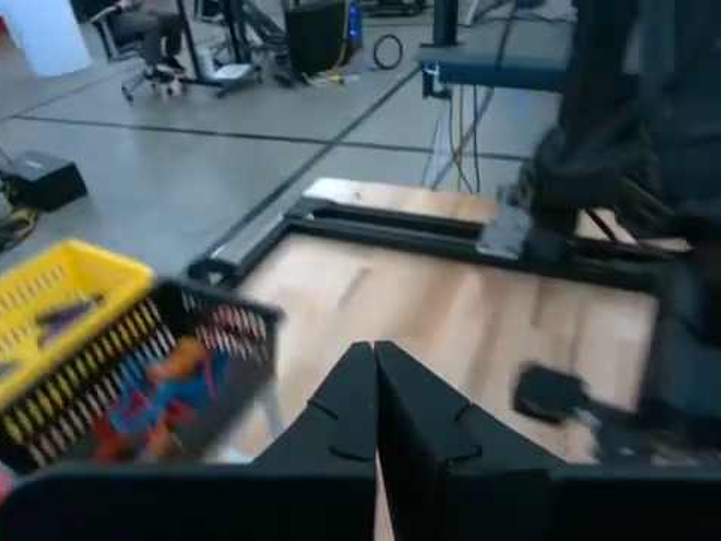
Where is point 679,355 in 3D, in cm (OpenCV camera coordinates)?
(17.1, 4.6, 27.0)

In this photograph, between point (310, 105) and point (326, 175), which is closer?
point (326, 175)

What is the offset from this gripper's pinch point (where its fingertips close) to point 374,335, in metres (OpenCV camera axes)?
(0.012, 0.054, 0.444)

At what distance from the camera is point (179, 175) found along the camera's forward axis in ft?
10.363

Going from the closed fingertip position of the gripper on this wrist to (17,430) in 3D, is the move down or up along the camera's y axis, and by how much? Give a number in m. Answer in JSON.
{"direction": "down", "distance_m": 0.072}

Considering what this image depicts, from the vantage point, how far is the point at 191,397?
0.309 m

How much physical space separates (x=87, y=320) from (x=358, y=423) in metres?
0.297

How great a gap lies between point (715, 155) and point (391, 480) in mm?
342

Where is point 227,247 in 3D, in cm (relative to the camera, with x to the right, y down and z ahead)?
(-66.6, -11.5, 239.3)

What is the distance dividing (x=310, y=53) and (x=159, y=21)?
1.372 meters

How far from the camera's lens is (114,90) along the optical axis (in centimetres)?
490.5

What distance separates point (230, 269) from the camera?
650 millimetres

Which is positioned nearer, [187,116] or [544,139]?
[544,139]

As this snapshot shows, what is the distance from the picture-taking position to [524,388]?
297 millimetres

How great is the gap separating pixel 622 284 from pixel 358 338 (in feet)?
1.022

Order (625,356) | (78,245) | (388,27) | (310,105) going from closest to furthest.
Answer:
(78,245) < (625,356) < (310,105) < (388,27)

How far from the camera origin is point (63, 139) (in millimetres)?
3954

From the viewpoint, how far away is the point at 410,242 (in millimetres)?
675

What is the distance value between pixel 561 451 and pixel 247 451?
0.905 ft

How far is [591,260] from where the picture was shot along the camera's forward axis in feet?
1.966

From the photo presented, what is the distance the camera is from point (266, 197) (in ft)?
9.087

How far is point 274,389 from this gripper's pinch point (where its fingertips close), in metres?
0.256

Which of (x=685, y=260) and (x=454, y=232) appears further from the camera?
(x=454, y=232)

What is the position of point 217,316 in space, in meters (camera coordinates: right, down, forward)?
(-0.100, 0.032, 0.330)

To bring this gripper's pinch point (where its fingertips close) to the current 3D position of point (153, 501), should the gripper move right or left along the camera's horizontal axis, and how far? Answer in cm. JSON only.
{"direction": "left", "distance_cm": 1.8}

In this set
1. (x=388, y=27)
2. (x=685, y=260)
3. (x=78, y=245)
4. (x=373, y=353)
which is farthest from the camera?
(x=388, y=27)

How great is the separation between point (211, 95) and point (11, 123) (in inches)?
73.40
